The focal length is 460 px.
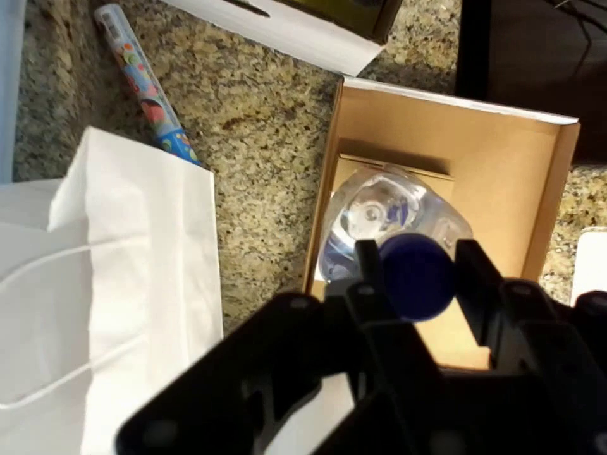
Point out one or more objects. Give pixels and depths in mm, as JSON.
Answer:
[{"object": "cardboard tray", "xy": [499, 171], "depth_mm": 639}]

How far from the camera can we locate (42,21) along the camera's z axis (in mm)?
519

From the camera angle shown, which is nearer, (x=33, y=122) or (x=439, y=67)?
(x=33, y=122)

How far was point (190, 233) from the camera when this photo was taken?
20.58 inches

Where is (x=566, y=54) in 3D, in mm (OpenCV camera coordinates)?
(846, -559, 1436)

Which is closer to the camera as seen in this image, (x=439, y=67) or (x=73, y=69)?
(x=73, y=69)

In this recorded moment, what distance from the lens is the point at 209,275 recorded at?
1.947ft

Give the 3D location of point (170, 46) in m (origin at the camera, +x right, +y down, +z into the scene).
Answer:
(-0.175, -0.240, 0.630)

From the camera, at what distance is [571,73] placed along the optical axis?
144.4 cm

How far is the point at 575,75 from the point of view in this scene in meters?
1.45

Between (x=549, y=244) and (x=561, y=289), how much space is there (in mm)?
101

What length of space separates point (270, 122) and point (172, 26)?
17.5 cm

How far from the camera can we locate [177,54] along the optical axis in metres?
0.63

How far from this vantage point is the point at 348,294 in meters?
0.13

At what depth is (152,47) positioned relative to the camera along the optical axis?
0.63 meters

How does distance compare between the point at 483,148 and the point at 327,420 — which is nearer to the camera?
the point at 327,420

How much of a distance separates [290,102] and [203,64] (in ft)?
0.41

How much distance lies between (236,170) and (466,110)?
1.081 feet
